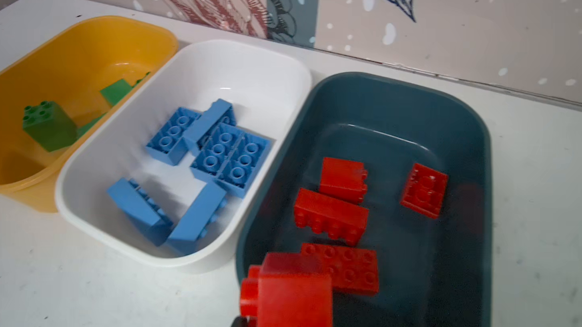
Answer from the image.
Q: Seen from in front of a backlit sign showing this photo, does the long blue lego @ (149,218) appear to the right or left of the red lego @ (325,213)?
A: left
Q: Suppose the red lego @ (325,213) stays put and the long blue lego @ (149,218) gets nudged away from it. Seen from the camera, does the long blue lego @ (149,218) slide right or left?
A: left
